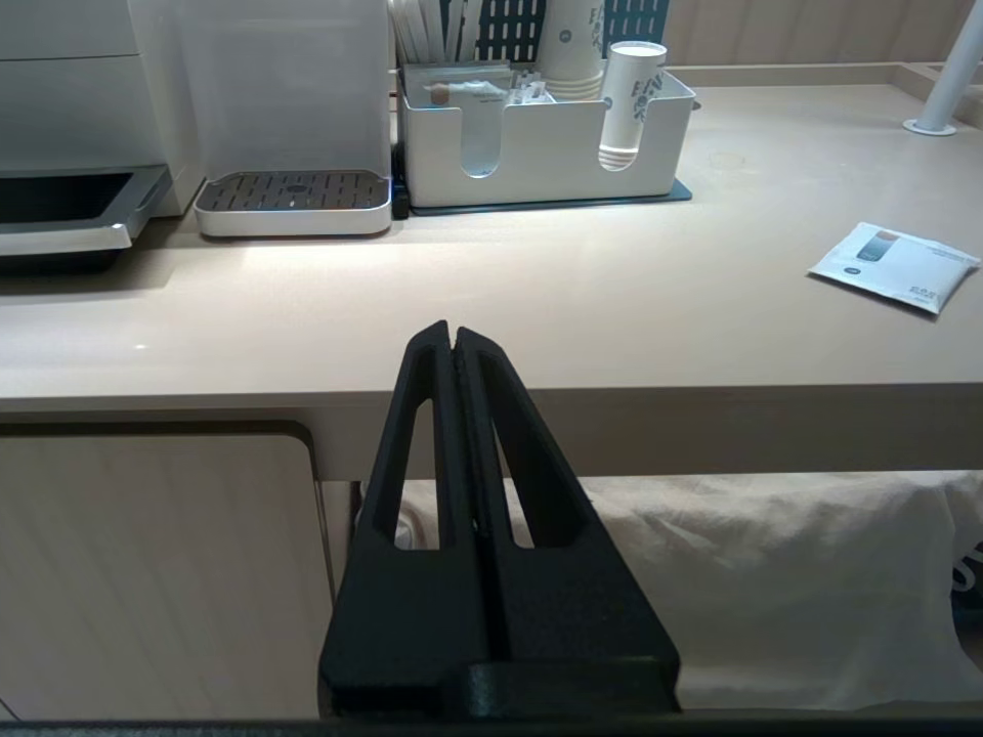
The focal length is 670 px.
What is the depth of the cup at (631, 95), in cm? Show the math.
Actual size ≈ 4.6 cm
Edges: (602, 92), (651, 98)
Size in pixels = √((651 − 602)² + (98 − 92)²) = 49 px
Distance from the camera = focal length × actual size / size in pixels = 670 × 4.6 / 49 = 62.9 cm
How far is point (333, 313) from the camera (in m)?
0.544
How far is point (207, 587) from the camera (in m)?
0.613
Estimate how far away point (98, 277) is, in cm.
59.5
